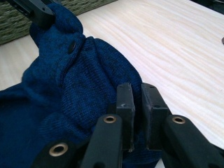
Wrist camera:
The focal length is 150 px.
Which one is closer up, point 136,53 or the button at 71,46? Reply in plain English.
the button at 71,46
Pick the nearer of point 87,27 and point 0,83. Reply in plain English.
Should be point 0,83.
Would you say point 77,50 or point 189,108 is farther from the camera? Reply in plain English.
That's point 189,108.
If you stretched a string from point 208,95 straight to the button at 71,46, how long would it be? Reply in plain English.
roughly 212 mm
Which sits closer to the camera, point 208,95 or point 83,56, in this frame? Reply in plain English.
The nearer one is point 83,56.
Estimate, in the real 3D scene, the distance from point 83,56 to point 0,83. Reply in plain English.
Straight line: 218 mm.
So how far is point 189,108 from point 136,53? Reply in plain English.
132 mm
